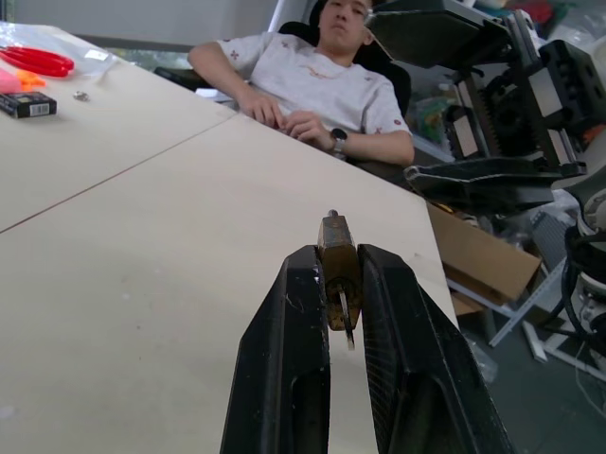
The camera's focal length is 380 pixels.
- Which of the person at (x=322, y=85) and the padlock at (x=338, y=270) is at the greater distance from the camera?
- the person
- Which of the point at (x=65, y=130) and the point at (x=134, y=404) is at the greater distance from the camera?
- the point at (x=65, y=130)
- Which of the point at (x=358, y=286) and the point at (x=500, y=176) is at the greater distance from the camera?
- the point at (x=500, y=176)
